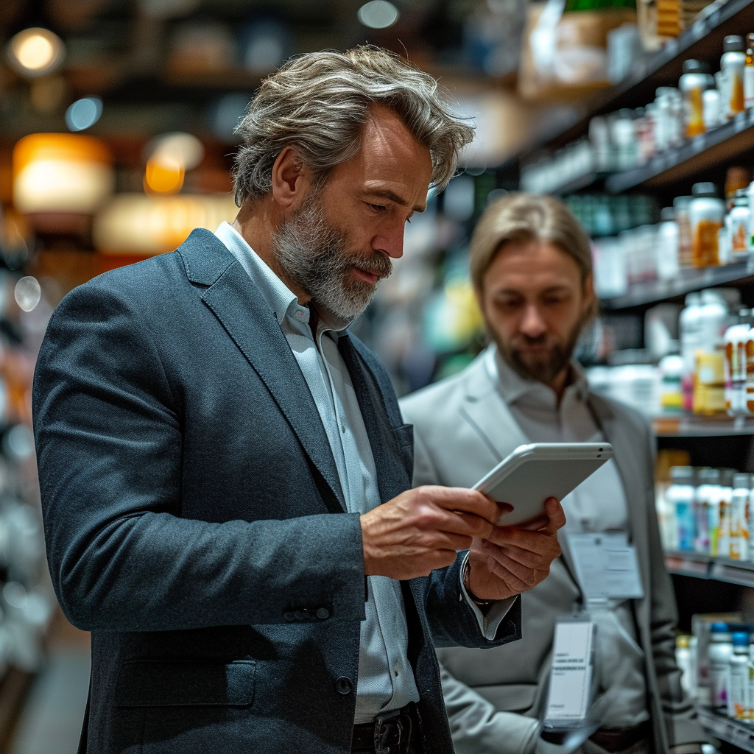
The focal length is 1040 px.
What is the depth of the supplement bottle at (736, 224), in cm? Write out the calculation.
Edge pixels: (737, 189), (737, 258)
Real size ≈ 17.3 cm
Size in pixels = 258 − 189 = 69 px
Depth = focal length × real size ÷ size in pixels = 1040 × 17.3 ÷ 69 = 260.8 cm
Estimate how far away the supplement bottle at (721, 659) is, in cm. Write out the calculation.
Edge pixels: (719, 621), (719, 707)
Real size ≈ 22.4 cm
Size in pixels = 707 − 621 = 86 px
Depth = focal length × real size ÷ size in pixels = 1040 × 22.4 ÷ 86 = 270.9 cm
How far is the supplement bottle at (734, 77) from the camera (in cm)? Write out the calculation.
Edge pixels: (733, 35), (731, 117)
Real size ≈ 21.0 cm
Size in pixels = √((733 − 731)² + (117 − 35)²) = 82 px
Depth = focal length × real size ÷ size in pixels = 1040 × 21.0 ÷ 82 = 266.3 cm
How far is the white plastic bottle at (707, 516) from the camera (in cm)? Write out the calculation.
Edge pixels: (708, 468), (704, 553)
Real size ≈ 23.5 cm
Size in pixels = √((708 − 704)² + (553 − 468)²) = 85 px
Depth = focal length × real size ÷ size in pixels = 1040 × 23.5 ÷ 85 = 287.5 cm
